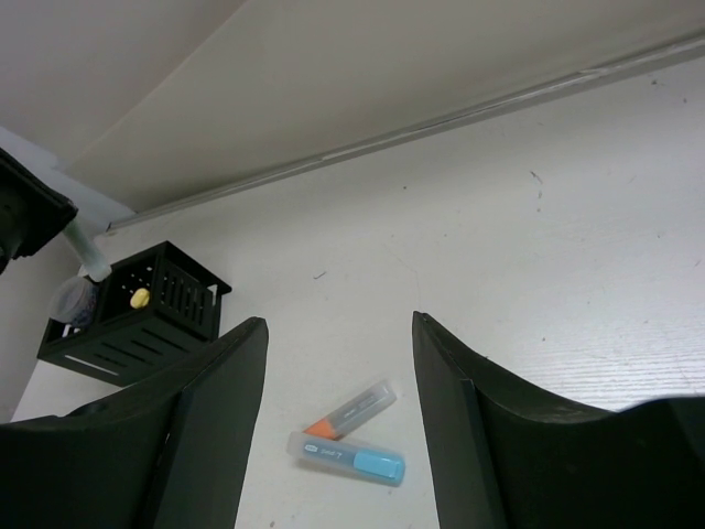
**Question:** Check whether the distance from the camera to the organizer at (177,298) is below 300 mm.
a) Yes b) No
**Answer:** b

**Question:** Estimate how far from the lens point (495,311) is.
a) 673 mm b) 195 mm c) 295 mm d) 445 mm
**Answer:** d

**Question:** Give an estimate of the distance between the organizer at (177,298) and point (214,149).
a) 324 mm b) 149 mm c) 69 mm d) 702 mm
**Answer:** a

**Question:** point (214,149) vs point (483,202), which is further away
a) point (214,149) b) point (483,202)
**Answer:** a

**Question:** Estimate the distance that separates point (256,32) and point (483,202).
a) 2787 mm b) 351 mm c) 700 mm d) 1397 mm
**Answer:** b

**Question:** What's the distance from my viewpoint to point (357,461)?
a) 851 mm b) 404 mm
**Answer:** b

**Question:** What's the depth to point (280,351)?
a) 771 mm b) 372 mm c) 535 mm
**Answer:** c

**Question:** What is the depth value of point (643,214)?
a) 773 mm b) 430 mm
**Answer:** b

